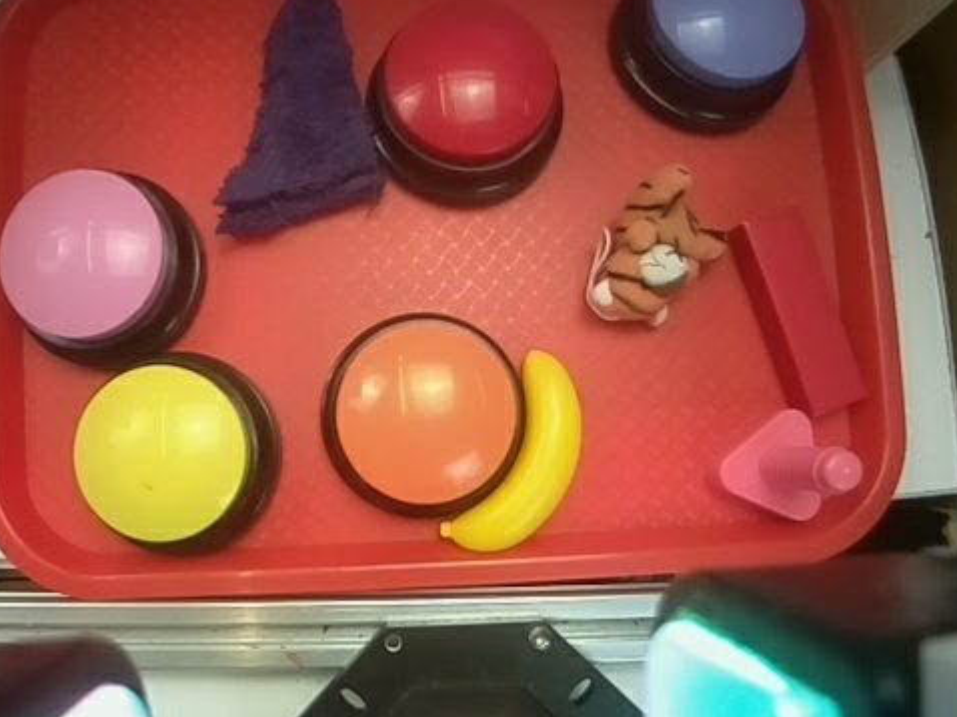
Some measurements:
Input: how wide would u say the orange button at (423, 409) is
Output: 3.2 inches
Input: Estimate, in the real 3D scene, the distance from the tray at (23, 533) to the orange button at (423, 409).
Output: 7.3 inches
